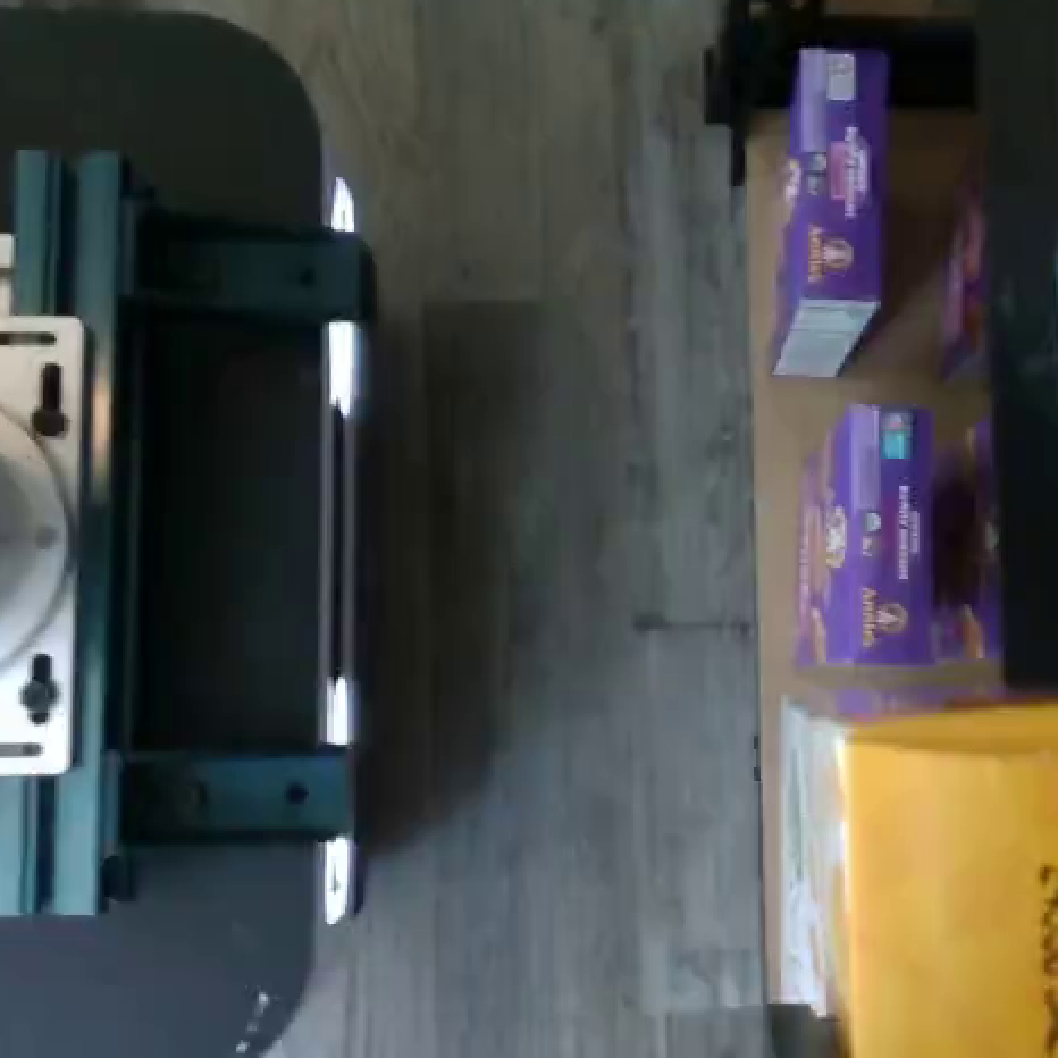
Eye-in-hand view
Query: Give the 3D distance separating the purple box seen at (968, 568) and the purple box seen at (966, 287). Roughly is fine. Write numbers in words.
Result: eighteen centimetres
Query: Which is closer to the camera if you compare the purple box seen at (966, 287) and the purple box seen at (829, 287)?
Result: the purple box seen at (829, 287)
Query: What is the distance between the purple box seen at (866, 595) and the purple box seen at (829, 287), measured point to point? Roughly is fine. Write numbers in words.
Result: seventeen centimetres
